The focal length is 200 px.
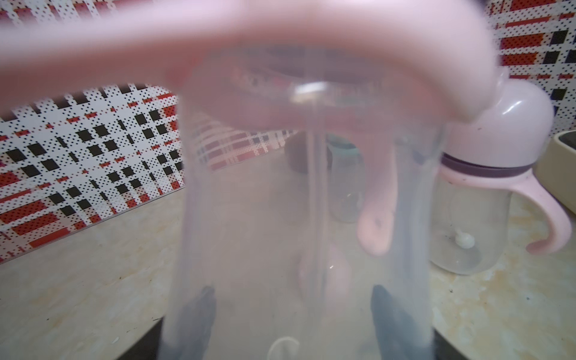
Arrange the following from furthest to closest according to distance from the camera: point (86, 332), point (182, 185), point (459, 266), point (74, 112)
point (182, 185) → point (74, 112) → point (86, 332) → point (459, 266)

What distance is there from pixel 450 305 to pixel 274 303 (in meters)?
0.175

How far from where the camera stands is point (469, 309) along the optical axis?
19.4 centimetres

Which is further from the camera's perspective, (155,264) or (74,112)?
(74,112)

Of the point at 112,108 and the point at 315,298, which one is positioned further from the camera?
the point at 112,108

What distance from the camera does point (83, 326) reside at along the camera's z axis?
258 mm

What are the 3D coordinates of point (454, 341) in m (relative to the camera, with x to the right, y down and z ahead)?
(0.144, 0.134, 0.177)

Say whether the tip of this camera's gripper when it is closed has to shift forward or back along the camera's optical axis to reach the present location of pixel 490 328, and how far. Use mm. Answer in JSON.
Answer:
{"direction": "forward", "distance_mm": 85}

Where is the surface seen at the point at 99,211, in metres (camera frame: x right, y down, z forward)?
(-0.478, 0.079, 0.502)

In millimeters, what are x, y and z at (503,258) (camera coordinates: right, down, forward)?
(237, 84, 225)

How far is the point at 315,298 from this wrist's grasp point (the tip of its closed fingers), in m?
0.086

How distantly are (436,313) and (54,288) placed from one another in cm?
53.4

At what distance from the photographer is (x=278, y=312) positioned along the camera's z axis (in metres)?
0.073

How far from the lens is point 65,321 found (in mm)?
269

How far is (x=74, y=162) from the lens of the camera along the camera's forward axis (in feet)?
1.471

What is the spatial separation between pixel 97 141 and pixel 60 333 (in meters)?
0.359

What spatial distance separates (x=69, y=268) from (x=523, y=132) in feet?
2.031

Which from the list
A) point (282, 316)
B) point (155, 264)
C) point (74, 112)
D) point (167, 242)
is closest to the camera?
point (282, 316)

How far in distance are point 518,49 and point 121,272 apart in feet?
2.968

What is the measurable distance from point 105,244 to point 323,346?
1.491 feet

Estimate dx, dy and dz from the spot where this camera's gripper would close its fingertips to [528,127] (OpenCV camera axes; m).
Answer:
(0.166, -0.083, 0.046)

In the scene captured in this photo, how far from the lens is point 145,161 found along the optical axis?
0.519 meters

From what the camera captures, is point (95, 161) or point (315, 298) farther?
point (95, 161)

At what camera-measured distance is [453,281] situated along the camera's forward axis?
217mm

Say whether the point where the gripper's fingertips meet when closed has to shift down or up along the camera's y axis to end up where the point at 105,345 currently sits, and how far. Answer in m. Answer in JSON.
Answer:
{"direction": "down", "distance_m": 0.131}

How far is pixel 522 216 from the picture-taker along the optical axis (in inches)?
10.25

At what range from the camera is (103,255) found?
0.364 m
